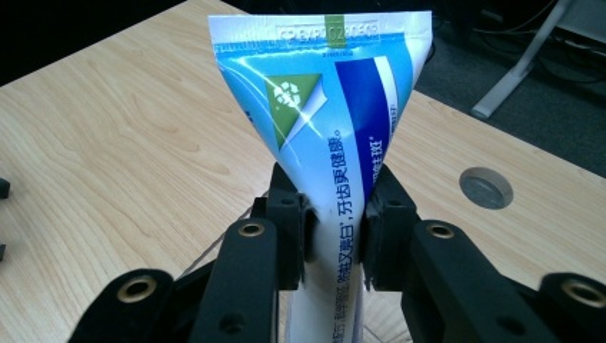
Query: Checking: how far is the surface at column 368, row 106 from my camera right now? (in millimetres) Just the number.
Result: 80
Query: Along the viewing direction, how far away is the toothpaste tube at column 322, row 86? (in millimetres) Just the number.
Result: 78
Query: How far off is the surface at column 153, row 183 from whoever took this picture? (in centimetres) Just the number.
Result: 31.4
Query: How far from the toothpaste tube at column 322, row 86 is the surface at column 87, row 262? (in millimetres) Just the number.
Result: 287
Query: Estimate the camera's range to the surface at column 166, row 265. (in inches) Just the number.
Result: 10.4
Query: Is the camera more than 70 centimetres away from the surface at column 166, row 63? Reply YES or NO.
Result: NO
